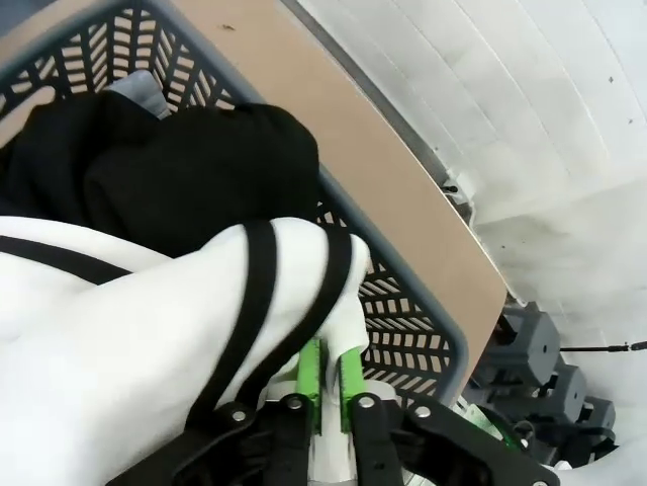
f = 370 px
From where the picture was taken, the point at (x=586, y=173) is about 109.9 centimeters away.
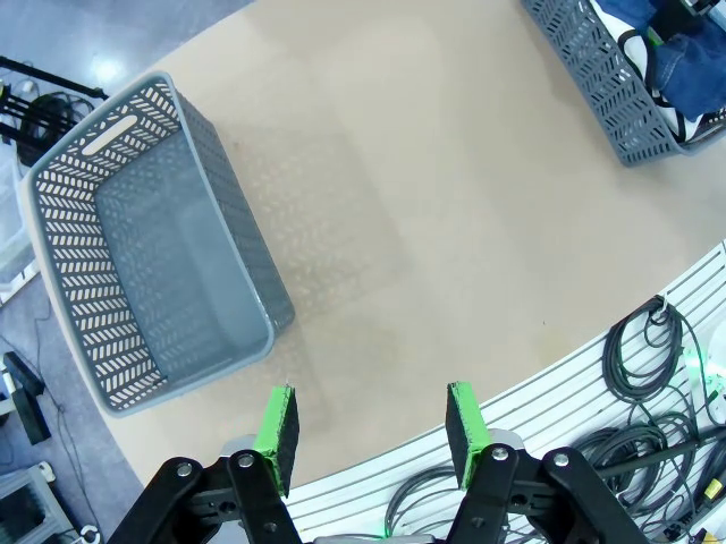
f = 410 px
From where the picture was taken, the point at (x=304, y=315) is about 46.7 centimeters away.
